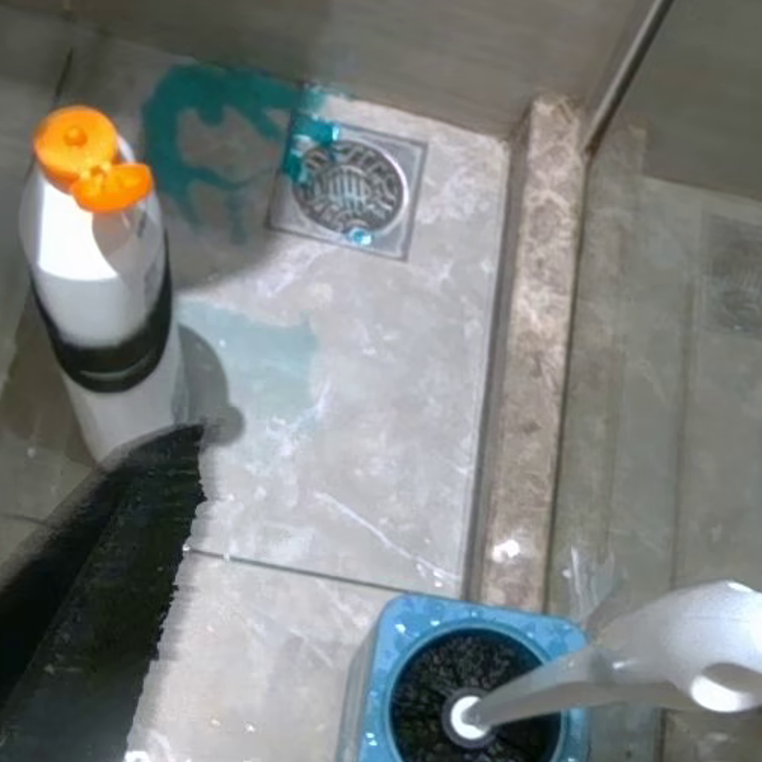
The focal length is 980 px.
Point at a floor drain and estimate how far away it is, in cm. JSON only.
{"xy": [346, 191], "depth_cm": 70.3}
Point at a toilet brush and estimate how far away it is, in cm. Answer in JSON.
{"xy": [687, 659], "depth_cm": 18.9}
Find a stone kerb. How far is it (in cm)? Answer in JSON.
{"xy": [528, 321], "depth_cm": 65.2}
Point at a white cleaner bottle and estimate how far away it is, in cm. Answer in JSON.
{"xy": [97, 288], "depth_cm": 40.7}
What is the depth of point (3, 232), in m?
0.578
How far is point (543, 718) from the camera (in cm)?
44.3
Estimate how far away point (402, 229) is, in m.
0.706
